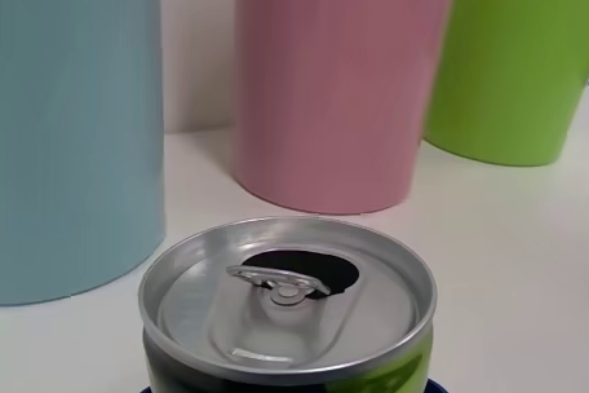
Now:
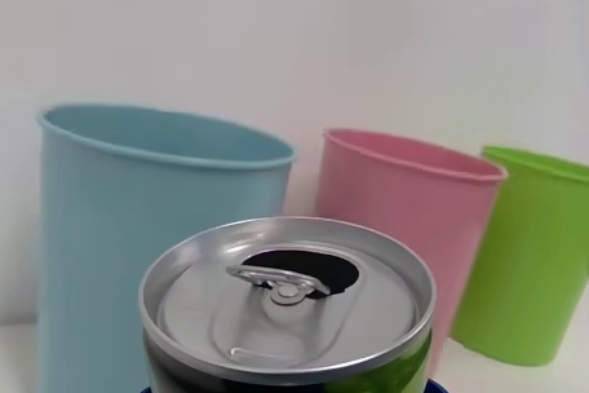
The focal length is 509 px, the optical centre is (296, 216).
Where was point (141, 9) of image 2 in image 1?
out of view
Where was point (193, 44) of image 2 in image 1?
out of view
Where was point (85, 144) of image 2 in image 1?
out of view
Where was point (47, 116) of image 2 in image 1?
out of view
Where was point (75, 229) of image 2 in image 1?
out of view
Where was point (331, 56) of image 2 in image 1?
out of view
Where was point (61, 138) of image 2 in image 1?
out of view
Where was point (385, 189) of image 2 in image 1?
out of view
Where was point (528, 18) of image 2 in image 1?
out of view
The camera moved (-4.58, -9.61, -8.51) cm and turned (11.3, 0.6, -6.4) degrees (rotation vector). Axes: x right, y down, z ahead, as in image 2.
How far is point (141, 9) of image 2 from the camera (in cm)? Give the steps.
Match in image 1: out of view, so can't triangulate
Depth ≈ 43.2 cm
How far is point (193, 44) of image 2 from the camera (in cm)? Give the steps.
Match in image 1: out of view, so can't triangulate
Depth ≈ 45.9 cm
